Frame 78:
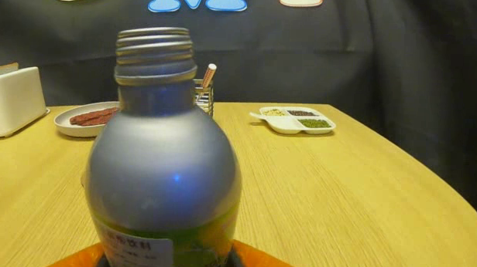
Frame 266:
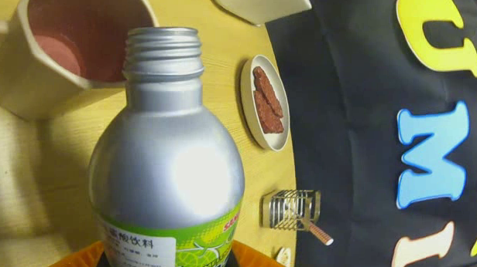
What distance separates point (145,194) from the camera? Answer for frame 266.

Around 7.3 cm

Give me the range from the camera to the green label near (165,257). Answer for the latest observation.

Around 8.2 cm

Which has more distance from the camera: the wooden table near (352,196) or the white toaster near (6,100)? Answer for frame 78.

The white toaster

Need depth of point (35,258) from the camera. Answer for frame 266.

Around 14.7 cm

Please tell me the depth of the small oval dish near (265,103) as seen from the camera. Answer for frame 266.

Around 52.5 cm

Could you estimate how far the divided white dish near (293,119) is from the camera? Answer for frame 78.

Around 54.3 cm

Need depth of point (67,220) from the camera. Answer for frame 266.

Around 18.4 cm

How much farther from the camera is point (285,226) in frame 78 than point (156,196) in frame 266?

18.0 cm

